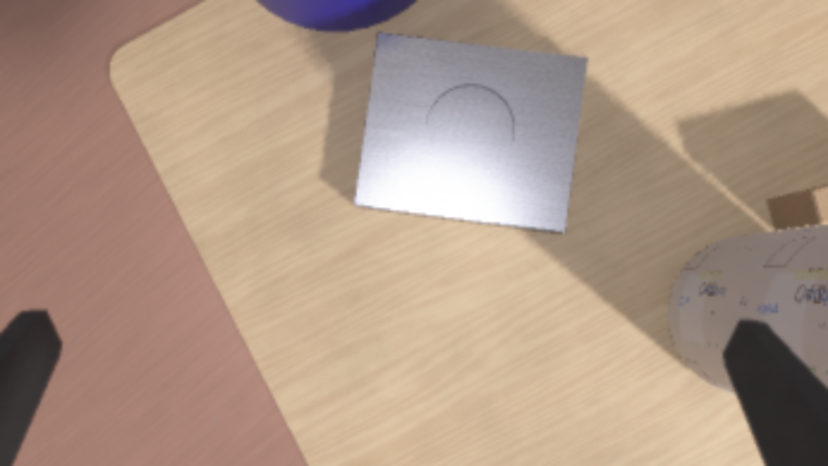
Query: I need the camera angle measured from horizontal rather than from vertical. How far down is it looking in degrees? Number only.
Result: 86
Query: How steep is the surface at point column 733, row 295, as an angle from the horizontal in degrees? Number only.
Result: 90
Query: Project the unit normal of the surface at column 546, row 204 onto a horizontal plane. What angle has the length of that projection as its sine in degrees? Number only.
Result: 0
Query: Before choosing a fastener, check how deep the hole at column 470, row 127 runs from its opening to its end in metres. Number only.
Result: 0.004
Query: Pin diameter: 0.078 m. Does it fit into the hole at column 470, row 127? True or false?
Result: false
